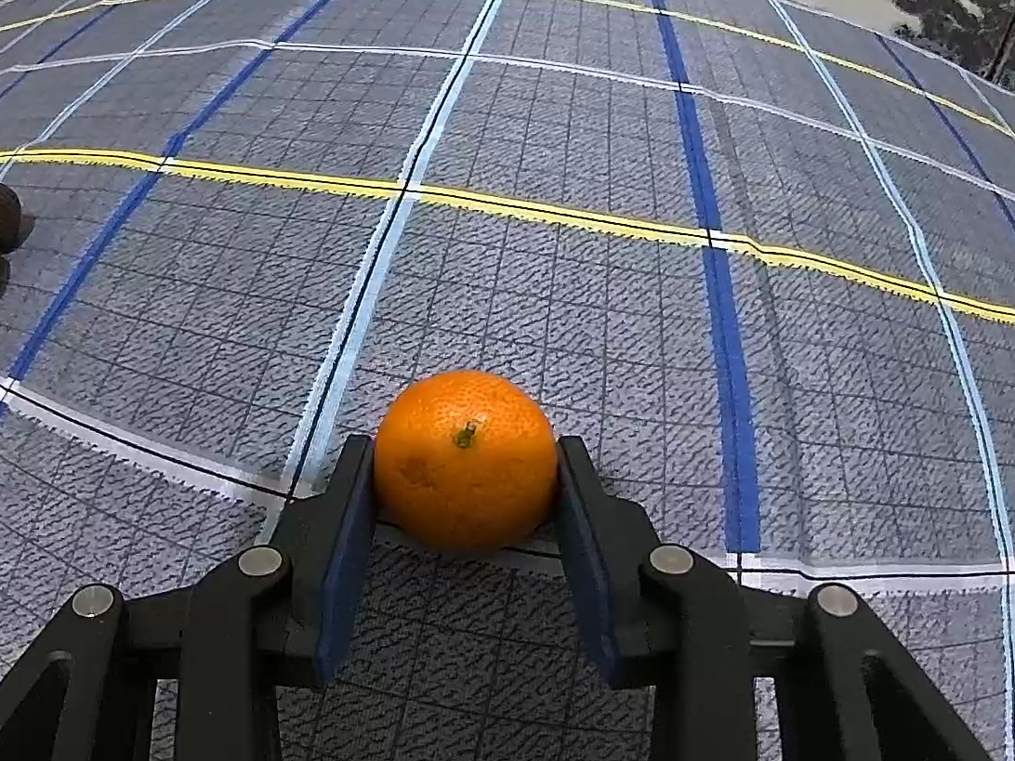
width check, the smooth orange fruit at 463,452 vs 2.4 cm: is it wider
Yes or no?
yes
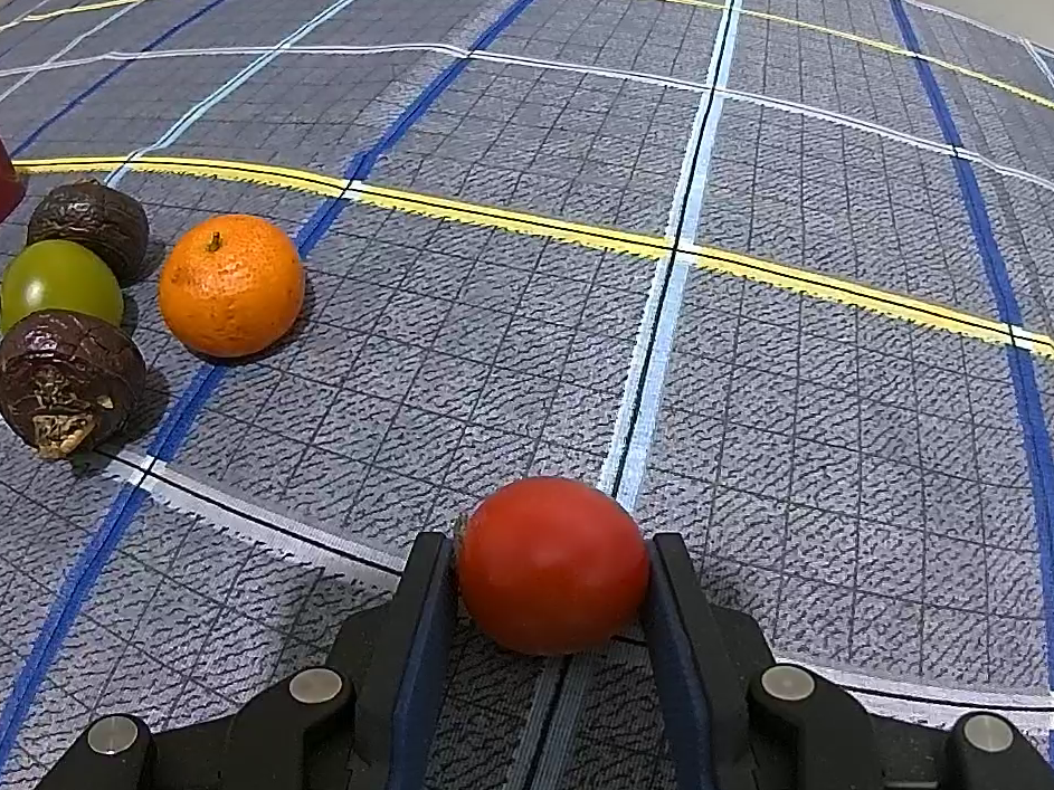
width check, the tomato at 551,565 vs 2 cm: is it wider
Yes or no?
yes
